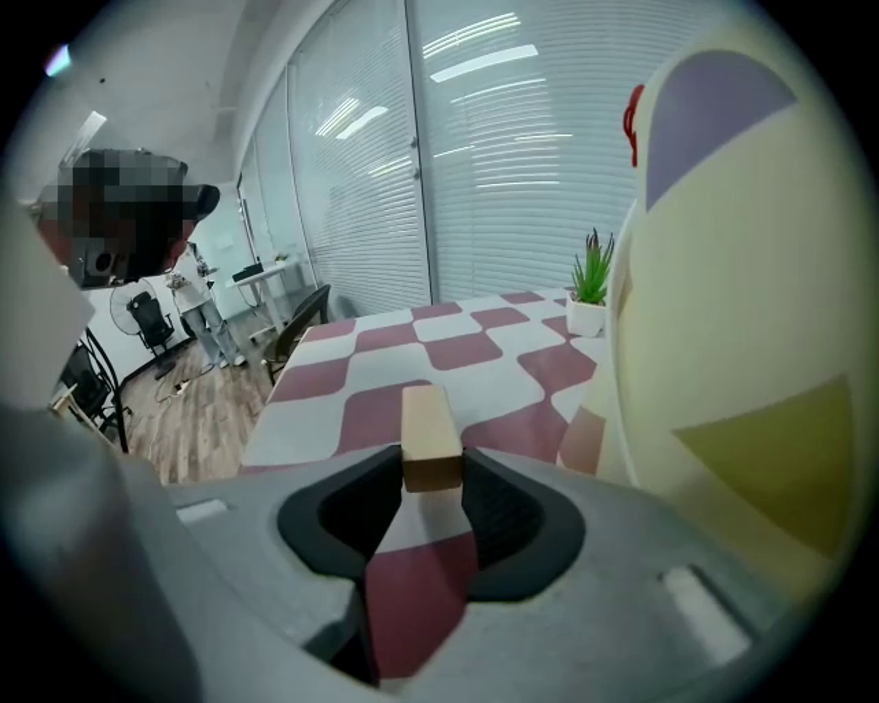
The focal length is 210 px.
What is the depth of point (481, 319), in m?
0.308
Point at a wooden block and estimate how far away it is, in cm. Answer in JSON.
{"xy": [429, 435], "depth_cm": 11.6}
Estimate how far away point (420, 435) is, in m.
0.116
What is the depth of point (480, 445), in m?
0.137
